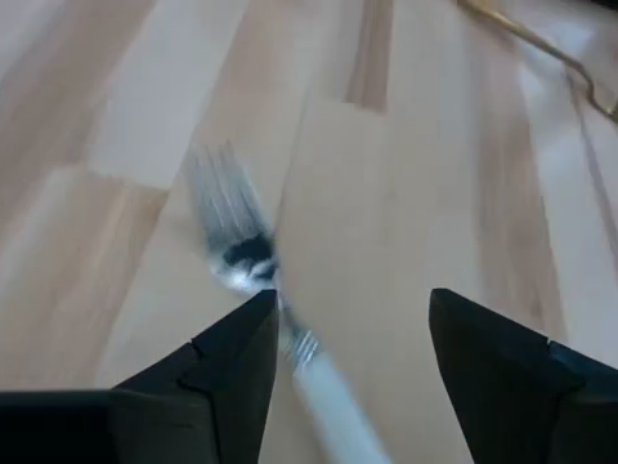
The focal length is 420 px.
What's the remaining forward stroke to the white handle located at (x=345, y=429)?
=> 12 mm
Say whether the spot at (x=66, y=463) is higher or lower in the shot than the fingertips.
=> lower
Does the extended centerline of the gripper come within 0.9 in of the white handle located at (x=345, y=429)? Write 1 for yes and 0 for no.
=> 0
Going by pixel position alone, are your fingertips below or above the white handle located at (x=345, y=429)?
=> above
